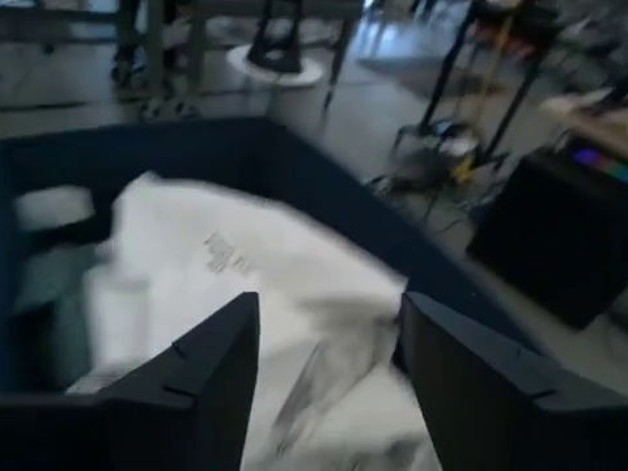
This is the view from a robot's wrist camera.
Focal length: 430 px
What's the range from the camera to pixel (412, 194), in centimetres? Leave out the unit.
239.3
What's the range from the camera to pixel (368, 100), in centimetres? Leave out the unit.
314.4
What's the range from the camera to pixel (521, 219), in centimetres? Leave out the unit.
206.8
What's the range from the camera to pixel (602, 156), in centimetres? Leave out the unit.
206.4
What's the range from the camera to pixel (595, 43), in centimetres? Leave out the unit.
259.3
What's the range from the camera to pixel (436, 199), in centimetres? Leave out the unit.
242.1
